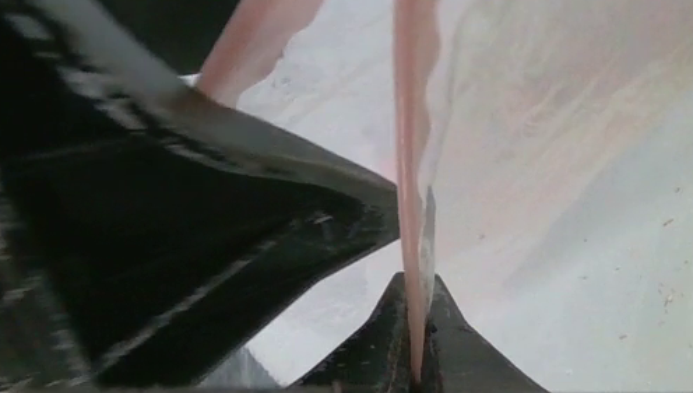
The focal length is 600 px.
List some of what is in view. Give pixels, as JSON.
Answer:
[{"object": "zipper", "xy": [421, 130]}]

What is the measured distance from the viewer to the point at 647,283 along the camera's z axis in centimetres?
28.7

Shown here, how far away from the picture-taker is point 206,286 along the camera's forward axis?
4.70 inches

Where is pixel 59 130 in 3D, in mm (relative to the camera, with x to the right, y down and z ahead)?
(-40, -9, 91)

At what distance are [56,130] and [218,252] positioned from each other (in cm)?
3.7

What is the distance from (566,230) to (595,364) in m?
0.07

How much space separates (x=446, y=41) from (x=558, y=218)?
12.9 cm

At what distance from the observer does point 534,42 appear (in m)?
0.33

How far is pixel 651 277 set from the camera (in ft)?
0.94

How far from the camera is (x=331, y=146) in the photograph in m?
0.39

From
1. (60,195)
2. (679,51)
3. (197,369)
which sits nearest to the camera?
(60,195)

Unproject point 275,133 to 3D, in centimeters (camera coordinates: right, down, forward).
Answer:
(-1.2, -1.1, 11.2)

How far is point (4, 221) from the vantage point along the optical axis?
0.307 feet

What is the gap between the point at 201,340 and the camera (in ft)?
0.40

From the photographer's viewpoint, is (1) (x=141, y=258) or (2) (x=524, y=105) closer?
(1) (x=141, y=258)

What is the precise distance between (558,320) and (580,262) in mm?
33

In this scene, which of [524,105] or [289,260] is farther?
[524,105]

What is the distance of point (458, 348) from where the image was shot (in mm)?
92
